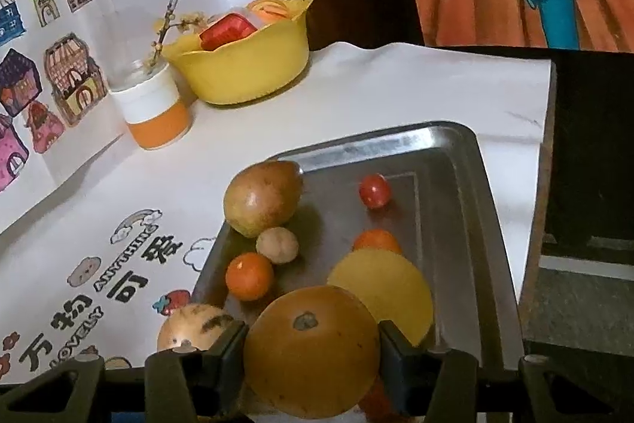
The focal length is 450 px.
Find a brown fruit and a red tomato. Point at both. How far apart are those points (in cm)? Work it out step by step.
Brown fruit: pixel (311, 347), depth ≈ 12.1 cm
Red tomato: pixel (374, 188), depth ≈ 32.0 cm
Difference in the image plane ≈ 7.5 cm
Depth difference = 32.0 − 12.1 = 19.9 cm
Distance = √(difference in the image plane² + depth difference²) = √(7.5² + 19.9²) = 21.3 cm
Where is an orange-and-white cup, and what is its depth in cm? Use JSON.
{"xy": [149, 102], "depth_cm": 50.3}
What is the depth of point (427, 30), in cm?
78.8
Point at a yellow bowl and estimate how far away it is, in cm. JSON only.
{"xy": [248, 69], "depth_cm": 51.7}
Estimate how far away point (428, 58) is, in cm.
54.5
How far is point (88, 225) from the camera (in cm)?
44.7
